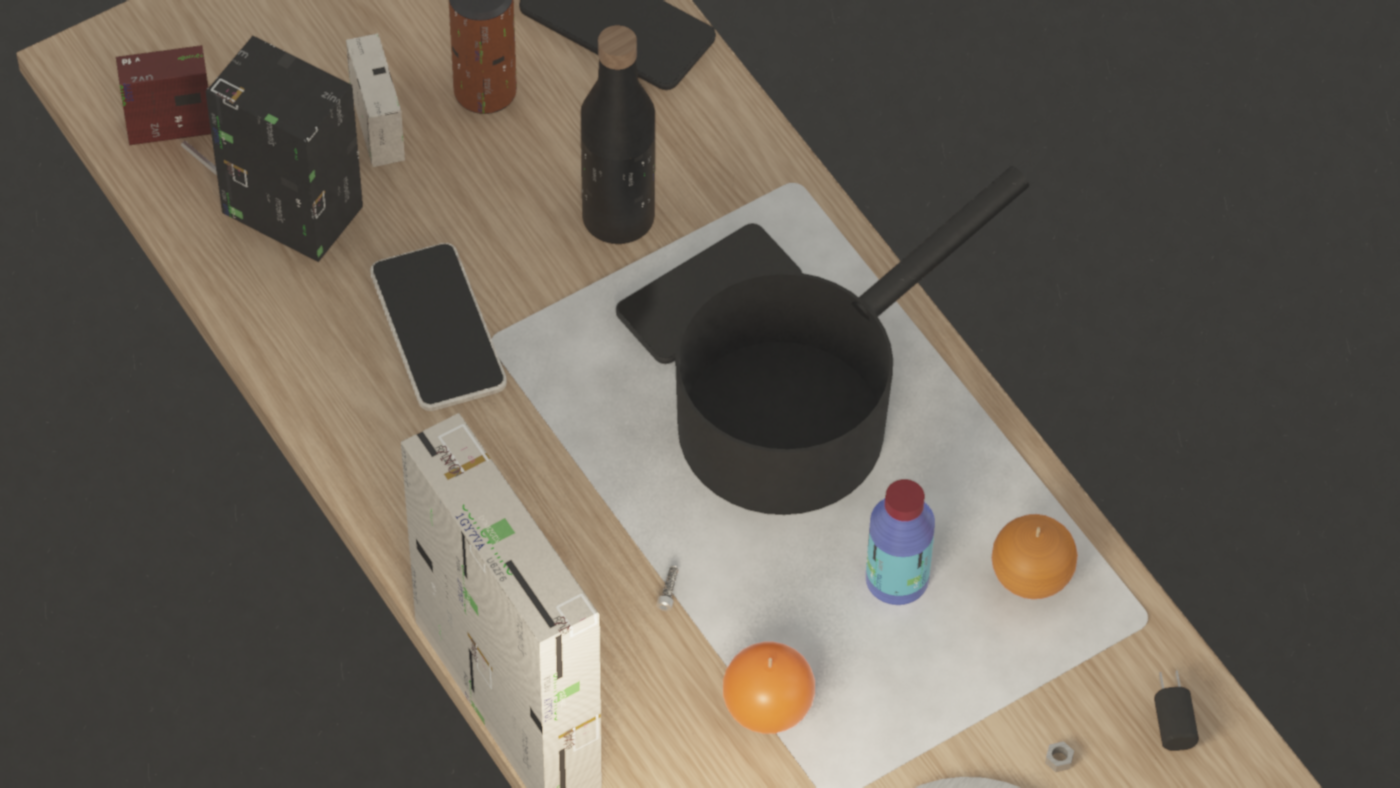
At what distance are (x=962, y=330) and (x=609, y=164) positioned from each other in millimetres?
1218

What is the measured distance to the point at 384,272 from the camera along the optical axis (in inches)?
139.72

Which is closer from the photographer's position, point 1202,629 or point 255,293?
point 255,293

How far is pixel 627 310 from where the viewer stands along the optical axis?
11.579 feet

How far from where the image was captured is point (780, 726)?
10.800 feet

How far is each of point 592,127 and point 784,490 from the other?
0.33m

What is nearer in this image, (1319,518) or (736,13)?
(1319,518)

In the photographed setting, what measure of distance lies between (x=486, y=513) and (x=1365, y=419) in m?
1.69

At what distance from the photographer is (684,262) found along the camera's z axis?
3.56 metres

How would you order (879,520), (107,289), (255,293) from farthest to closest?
(107,289)
(255,293)
(879,520)

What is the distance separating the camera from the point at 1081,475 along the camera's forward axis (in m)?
4.55

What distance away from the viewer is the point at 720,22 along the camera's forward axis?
4872 millimetres

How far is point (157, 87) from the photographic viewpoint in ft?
11.71

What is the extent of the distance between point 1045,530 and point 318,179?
0.65m

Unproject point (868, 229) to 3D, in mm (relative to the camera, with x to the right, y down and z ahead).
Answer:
(138, -135, 3589)

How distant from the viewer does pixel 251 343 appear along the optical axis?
351.9cm

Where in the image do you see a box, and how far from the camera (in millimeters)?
(375, 100), 3569 millimeters

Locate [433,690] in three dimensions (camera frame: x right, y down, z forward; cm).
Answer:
(-26.8, 29.8, 439.7)

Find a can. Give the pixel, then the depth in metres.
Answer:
(483, 54), 3.577 metres
